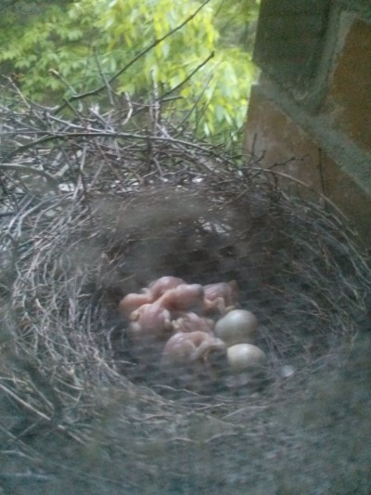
A gripper closing on the white egg at (236, 327) needs an opening of about 18 mm.
Measured point to point, the white egg at (236, 327) and the baby bird at (147, 294) are 57 mm apart.
